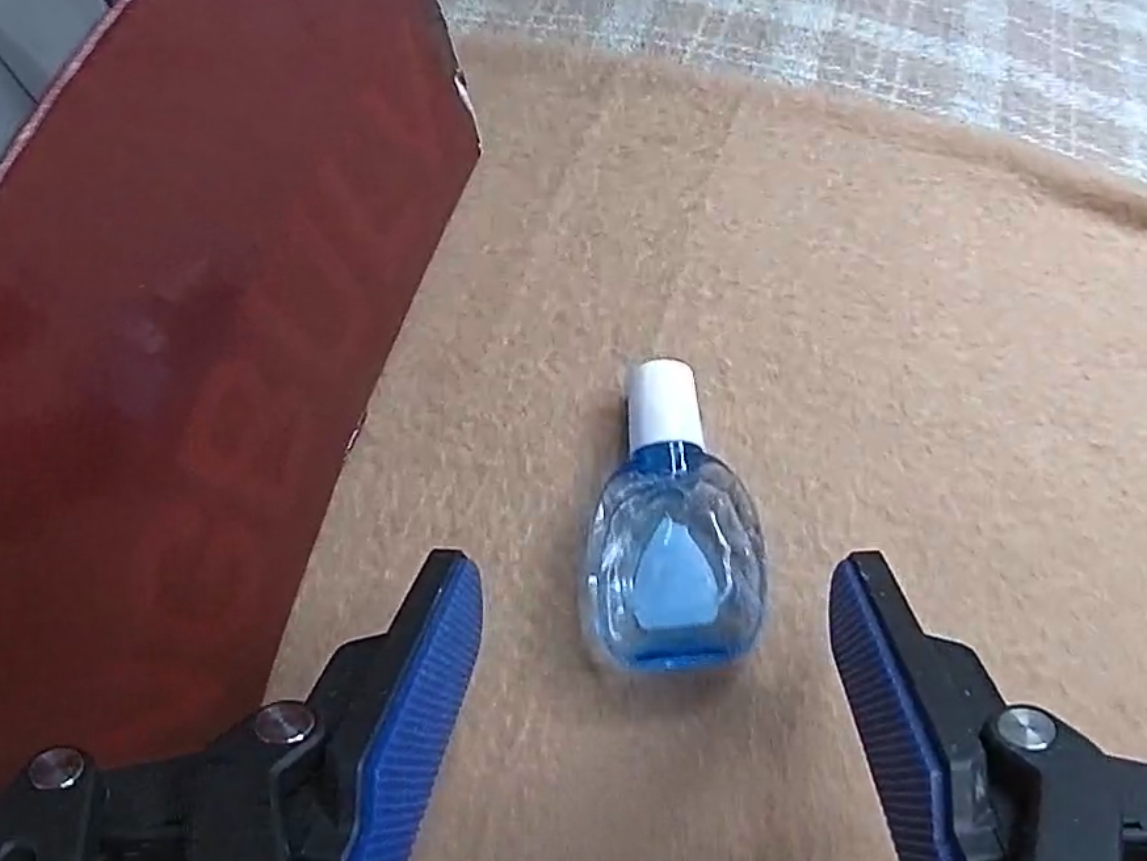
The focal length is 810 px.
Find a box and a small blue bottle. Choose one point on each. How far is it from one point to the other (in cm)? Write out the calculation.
Box: pixel (46, 280), depth ≈ 7.7 cm
Small blue bottle: pixel (673, 563), depth ≈ 13.4 cm
Difference in the image plane ≈ 8.8 cm
Depth difference = 13.4 - 7.7 = 5.7 cm
Distance = sqrt(difference in the image plane^2 + depth difference^2) = sqrt(8.8^2 + 5.7^2) = 10.5 cm
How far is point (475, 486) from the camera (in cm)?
15.8
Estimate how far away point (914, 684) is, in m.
0.085
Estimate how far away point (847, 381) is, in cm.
16.0
